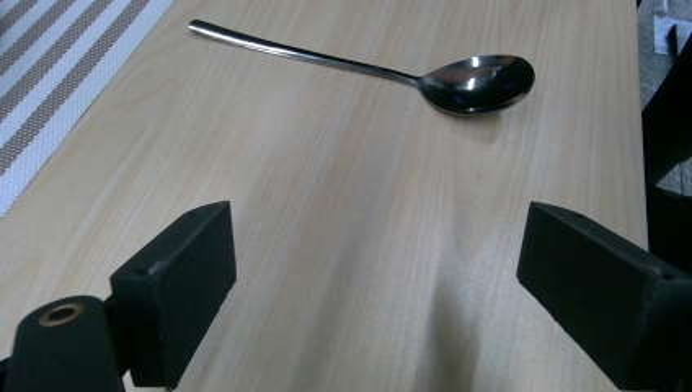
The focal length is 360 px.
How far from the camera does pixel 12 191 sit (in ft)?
0.53

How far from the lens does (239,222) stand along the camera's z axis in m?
0.15

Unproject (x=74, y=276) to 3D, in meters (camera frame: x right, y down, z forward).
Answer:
(-0.111, 0.033, 0.143)

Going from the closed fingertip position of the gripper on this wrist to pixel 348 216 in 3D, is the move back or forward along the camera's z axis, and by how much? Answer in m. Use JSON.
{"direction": "forward", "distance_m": 0.039}

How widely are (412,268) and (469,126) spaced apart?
77 mm

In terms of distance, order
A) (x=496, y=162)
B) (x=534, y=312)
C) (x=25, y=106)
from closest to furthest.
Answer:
1. (x=534, y=312)
2. (x=496, y=162)
3. (x=25, y=106)

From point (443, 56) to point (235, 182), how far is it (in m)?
0.13

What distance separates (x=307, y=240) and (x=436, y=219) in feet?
0.18

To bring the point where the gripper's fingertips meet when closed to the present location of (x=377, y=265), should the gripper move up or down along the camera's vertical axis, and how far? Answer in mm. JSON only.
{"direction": "down", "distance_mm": 20}

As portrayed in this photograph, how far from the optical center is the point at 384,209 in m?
0.15

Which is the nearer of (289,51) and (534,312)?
(534,312)

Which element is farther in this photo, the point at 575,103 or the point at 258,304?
the point at 575,103

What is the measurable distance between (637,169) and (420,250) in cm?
10.8

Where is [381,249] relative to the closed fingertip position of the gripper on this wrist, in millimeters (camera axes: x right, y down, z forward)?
(5, 14, 32)

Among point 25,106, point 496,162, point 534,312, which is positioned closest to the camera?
point 534,312

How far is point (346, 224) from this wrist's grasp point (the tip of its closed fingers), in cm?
3.9

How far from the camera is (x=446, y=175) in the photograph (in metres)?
0.16

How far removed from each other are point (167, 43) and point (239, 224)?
12.5 centimetres

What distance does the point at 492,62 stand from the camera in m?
0.17

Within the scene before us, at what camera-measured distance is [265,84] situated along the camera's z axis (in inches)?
7.34

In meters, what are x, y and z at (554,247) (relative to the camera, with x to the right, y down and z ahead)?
(0.050, 0.012, 0.084)

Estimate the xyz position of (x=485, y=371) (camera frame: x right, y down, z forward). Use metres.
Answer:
(0.049, 0.062, 0.125)

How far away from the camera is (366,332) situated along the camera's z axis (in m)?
0.13

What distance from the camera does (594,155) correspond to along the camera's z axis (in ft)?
0.53

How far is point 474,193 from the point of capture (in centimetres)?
15.6

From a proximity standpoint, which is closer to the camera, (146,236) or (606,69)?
(146,236)

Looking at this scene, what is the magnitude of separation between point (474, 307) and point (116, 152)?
17.5cm
